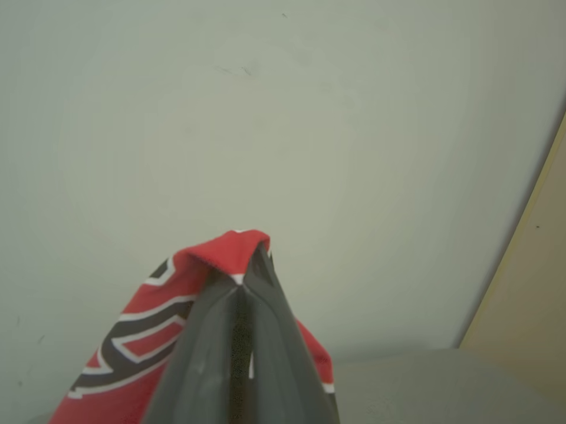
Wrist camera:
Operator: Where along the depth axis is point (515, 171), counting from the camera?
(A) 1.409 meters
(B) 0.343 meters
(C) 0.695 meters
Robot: (C) 0.695 meters
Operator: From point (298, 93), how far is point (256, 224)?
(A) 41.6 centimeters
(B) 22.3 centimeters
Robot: (B) 22.3 centimeters
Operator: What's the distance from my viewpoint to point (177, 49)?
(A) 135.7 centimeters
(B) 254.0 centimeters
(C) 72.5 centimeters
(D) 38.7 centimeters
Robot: (D) 38.7 centimeters
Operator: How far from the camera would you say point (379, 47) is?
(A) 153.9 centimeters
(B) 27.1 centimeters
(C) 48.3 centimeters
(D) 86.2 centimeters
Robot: (C) 48.3 centimeters
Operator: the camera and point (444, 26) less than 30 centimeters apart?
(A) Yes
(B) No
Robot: (B) No
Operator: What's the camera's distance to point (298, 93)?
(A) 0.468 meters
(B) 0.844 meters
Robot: (A) 0.468 meters
